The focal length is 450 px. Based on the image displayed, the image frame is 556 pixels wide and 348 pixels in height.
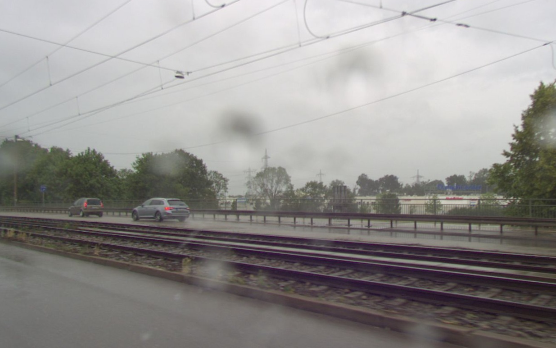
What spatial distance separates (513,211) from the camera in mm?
23746

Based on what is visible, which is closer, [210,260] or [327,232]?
[210,260]

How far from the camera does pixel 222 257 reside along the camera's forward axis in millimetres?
11071

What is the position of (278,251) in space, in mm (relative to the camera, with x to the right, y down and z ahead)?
(31, 2001, 11878)

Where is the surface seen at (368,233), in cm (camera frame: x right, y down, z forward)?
(441, 282, 2139)

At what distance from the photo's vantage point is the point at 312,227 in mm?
20555

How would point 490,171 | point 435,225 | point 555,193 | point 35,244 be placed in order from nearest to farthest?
point 35,244
point 435,225
point 555,193
point 490,171

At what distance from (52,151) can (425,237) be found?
258ft

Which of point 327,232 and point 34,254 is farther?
point 327,232

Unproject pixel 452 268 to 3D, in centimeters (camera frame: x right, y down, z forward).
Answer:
(333, 176, 823)

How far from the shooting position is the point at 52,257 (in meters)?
12.0

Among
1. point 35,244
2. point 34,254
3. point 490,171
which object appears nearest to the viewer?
point 34,254

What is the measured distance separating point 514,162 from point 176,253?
2028 cm

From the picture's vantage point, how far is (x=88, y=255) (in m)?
12.7

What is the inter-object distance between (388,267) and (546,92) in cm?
1986

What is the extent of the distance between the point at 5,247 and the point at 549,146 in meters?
25.4

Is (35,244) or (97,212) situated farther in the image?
(97,212)

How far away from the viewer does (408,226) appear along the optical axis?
66.8 feet

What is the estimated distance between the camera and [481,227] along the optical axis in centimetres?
1790

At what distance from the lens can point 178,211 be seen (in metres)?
27.0

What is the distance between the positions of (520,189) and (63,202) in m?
62.5

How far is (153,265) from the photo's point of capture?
10.3 meters

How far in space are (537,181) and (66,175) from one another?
65.8 metres
